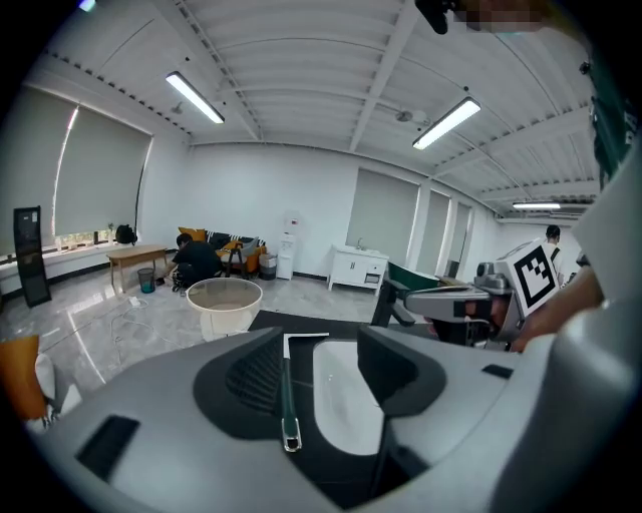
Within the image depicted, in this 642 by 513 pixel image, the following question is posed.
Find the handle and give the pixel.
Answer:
[286,396]

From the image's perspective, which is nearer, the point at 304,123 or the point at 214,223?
the point at 304,123

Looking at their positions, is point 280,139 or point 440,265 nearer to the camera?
point 280,139

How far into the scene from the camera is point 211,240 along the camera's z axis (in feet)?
8.668

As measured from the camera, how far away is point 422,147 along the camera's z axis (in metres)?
1.603

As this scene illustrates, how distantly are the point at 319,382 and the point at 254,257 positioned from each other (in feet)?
7.940

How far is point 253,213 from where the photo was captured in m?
2.779

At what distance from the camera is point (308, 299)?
85.19 inches

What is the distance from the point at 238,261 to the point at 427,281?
126.82 inches

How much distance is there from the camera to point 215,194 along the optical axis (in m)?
2.653

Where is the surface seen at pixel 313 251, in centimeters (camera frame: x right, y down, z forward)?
(-17.0, -7.0, 296.4)

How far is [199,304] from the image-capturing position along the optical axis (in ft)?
3.253

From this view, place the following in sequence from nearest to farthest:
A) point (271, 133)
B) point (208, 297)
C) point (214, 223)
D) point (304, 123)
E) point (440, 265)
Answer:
point (208, 297), point (304, 123), point (271, 133), point (214, 223), point (440, 265)

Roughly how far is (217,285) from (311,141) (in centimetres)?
280.2

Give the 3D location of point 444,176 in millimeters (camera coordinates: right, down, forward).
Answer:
(2716, -1748, 2570)

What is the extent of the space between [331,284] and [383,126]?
271.4 cm

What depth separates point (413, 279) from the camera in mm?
2403

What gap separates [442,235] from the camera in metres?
3.123
